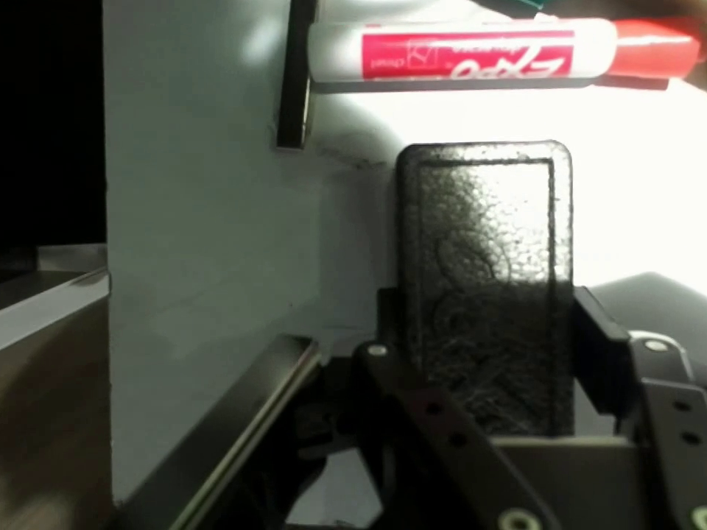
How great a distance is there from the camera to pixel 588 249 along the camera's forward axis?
174mm

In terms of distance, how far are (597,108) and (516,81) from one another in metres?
0.028

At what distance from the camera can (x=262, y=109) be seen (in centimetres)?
19.0

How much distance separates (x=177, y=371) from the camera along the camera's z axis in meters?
0.198

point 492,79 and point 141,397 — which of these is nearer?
point 492,79

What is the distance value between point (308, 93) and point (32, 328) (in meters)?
0.822

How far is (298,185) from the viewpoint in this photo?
0.623 ft

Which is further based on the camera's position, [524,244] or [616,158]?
[616,158]

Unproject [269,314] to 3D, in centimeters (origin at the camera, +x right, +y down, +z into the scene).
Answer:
(-2.9, 1.8, 19.3)

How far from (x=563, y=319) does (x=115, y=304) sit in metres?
0.156

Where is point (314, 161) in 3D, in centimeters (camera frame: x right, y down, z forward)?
(-1.3, -3.6, 18.8)

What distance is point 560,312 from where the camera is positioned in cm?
14.5

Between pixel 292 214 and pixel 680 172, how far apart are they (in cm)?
12.9

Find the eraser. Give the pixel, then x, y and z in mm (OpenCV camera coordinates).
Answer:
(487, 249), at (37, -4, 147)

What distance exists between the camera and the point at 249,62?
188mm

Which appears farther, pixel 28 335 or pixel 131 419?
pixel 28 335

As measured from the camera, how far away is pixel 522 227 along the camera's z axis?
14.6 centimetres

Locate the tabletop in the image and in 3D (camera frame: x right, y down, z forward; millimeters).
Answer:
(215, 184), at (-49, -29, 196)

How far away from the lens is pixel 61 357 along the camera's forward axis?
2.412ft

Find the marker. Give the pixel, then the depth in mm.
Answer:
(463, 53), 160 mm
